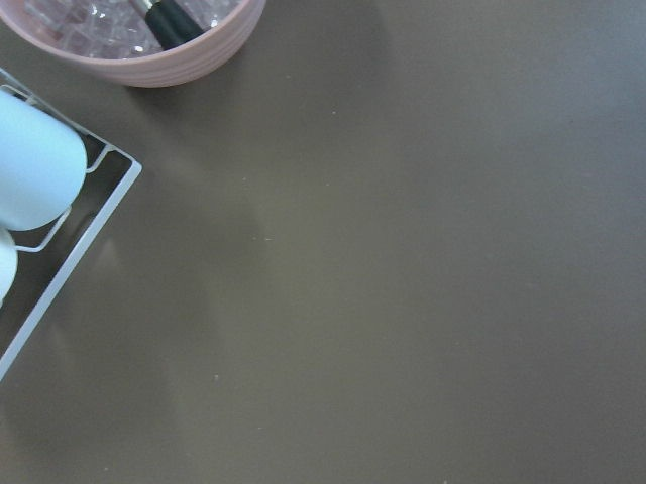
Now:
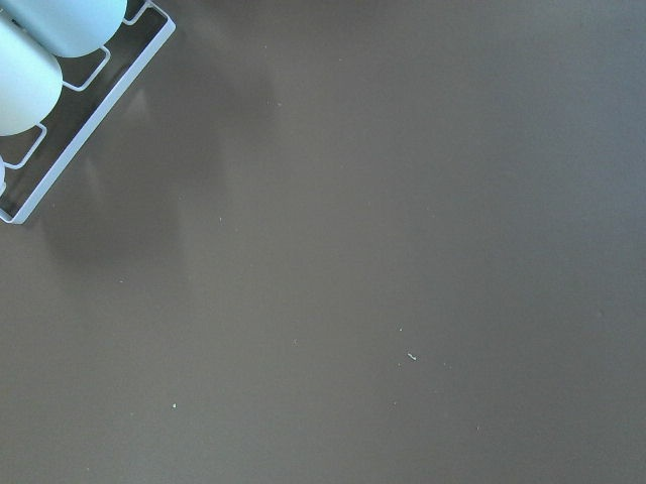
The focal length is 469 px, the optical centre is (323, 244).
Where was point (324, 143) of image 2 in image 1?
[322, 275]
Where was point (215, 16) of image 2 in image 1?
[185, 152]
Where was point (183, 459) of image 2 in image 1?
out of view
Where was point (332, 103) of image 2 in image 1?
[324, 231]
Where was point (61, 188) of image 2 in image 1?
[23, 364]
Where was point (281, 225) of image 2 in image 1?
[285, 375]
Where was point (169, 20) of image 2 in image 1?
[134, 162]
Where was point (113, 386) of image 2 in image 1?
out of view
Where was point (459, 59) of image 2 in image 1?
[452, 170]
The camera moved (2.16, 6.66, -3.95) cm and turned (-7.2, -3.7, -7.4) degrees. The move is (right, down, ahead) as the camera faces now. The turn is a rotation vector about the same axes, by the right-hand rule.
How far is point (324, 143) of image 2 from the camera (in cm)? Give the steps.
Same point in image 1: (322, 275)
Lens distortion: small
With the camera's turn undone = (322, 275) rotated by (7.2, 3.7, 7.4) degrees = (352, 218)
Shift in y = 218 − 143 = 75 px
Pixels from centre = 218 − 244 = -26 px
Depth = (focal length × move down − pixels from centre × move ahead) / shift = (469 × 6.66 − (-26) × (-3.95)) / 75 = (3123.54 − 102.7) / 75 = 3020.84 / 75 = 40.3 cm
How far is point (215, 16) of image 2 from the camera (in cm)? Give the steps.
Same point in image 1: (185, 152)
Lens distortion: small
With the camera's turn undone = (185, 152) rotated by (7.2, 3.7, 7.4) degrees = (230, 75)
Shift in y = 75 − 16 = 59 px
Pixels from centre = 75 − 244 = -169 px
Depth = (focal length × move down − pixels from centre × move ahead) / shift = (469 × 6.66 − (-169) × (-3.95)) / 59 = (3123.54 − 667.55) / 59 = 2455.99 / 59 = 41.6 cm
